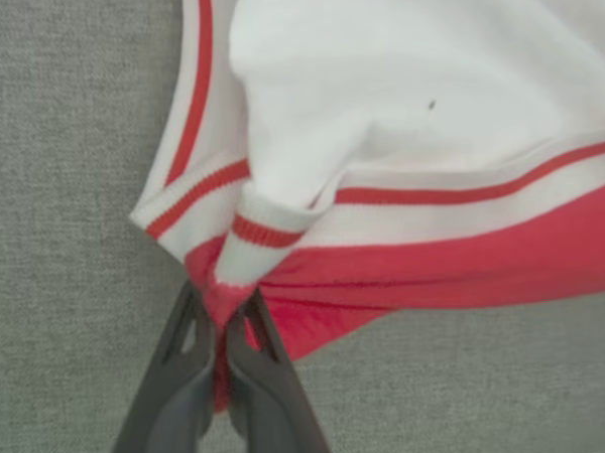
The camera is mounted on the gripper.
Can you tell me which is farther away, the spot at (476,422) or the spot at (207,26)? -> the spot at (476,422)
Tell me if the spot at (523,196) is nearer to the camera than 30cm. -> yep
Which is closer to where the photo was taken from, the spot at (592,9) or the spot at (152,130)? -> the spot at (152,130)
Tell me the distance between the spot at (207,26) and the spot at (592,9). [cm] -> approx. 12.8cm
Could you estimate how far the spot at (365,298) is from the camera, in cm? -> approx. 15.0cm
